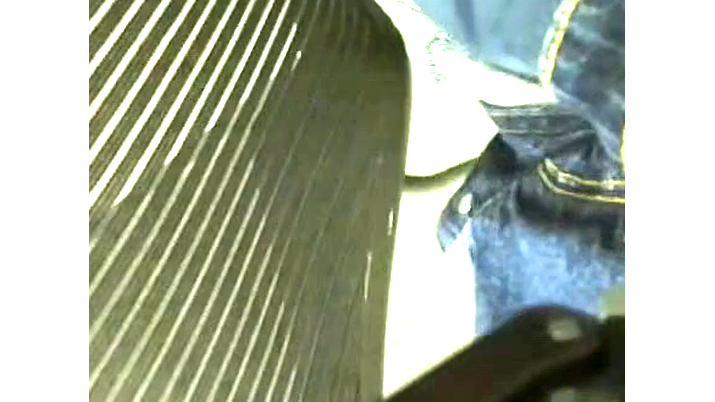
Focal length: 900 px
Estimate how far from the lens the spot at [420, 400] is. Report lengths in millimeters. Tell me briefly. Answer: Estimated at 108mm.
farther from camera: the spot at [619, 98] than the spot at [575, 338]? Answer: Yep
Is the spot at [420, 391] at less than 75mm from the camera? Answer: Nope
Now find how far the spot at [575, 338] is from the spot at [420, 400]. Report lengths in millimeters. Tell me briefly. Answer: Looks like 23mm.
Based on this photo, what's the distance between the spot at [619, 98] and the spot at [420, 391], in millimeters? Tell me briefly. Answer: Somewhere around 62mm.
